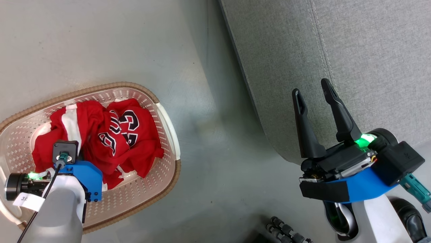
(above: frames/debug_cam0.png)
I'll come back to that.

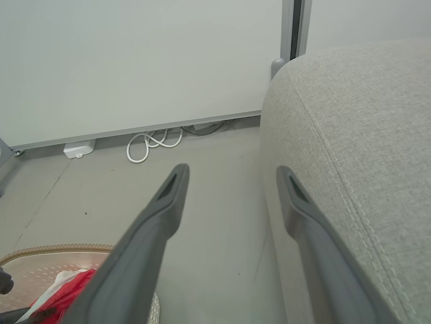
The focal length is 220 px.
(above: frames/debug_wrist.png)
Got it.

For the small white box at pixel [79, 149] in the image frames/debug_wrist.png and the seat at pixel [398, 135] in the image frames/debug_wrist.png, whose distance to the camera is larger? small white box
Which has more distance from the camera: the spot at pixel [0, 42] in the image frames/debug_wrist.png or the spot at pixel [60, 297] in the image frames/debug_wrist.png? spot at pixel [0, 42] in the image frames/debug_wrist.png
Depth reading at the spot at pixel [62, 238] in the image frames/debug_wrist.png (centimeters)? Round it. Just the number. 57
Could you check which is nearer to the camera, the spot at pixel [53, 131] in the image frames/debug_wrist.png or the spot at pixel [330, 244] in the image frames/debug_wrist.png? spot at pixel [330, 244] in the image frames/debug_wrist.png
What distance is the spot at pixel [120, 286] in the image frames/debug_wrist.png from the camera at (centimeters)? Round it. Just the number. 6
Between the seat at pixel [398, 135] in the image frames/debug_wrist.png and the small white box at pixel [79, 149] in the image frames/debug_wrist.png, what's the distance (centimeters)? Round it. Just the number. 88
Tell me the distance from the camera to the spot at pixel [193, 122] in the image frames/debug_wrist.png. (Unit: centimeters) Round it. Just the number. 73
